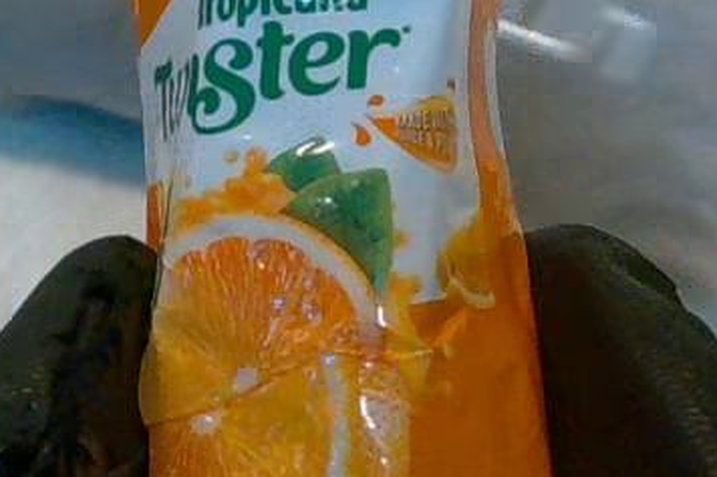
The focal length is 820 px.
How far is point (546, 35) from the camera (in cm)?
23.2
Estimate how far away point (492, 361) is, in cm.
7.5
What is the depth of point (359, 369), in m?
0.073
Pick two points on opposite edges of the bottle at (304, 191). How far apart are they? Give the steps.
True size ≈ 3.8 cm
Edges: (150, 191), (508, 191)
Apparent size = 508 - 150 = 358 px
